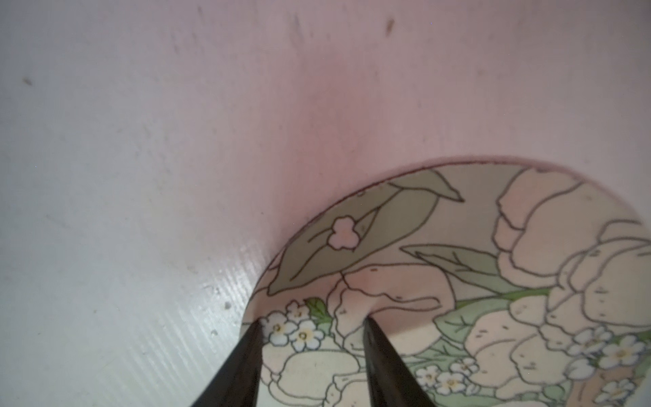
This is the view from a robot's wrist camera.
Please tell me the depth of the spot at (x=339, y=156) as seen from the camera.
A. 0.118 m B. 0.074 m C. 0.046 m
B.
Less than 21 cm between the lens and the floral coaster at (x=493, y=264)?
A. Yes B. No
A.
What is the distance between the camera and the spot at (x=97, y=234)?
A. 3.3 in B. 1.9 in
A.
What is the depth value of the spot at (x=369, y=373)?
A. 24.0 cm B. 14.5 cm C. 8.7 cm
C.
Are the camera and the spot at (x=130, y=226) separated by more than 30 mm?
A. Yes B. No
A.
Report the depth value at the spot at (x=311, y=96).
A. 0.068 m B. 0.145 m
A.
